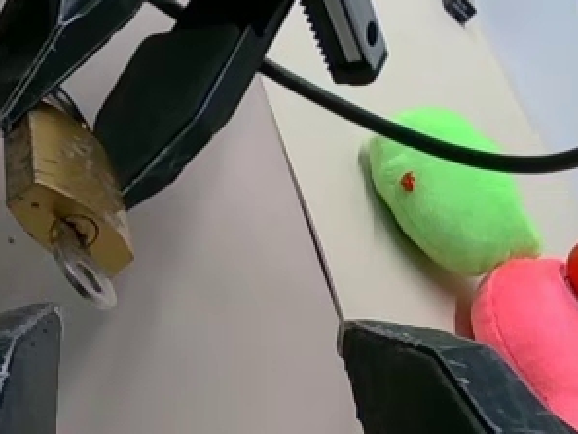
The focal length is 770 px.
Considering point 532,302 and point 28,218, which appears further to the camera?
point 532,302

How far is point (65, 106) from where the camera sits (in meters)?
0.13

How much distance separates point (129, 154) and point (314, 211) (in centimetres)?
20.6

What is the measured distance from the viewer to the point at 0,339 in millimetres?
82

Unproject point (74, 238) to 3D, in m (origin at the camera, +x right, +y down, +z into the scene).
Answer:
(-0.034, 0.003, 0.118)

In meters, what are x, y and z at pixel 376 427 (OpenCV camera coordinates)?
(0.011, 0.026, 0.097)

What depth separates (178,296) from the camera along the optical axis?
25.3cm

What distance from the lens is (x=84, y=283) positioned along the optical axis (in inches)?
4.79

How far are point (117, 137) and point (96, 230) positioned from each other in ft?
0.14

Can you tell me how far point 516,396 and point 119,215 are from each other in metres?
0.07

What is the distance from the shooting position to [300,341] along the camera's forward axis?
0.29m

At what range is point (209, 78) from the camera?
0.536ft

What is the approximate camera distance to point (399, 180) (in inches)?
15.21

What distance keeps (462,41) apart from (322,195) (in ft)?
1.31

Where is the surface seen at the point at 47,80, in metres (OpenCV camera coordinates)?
(-0.038, -0.022, 0.120)

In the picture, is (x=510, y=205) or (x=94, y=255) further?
(x=510, y=205)

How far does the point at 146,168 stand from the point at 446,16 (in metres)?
0.63

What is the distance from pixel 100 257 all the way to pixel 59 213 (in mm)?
11

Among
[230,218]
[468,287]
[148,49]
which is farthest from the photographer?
[468,287]

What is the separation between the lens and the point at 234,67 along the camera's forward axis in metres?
0.17

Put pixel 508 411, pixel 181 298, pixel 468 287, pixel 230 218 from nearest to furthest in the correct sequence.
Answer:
pixel 508 411
pixel 181 298
pixel 230 218
pixel 468 287

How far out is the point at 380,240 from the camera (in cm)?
38.3
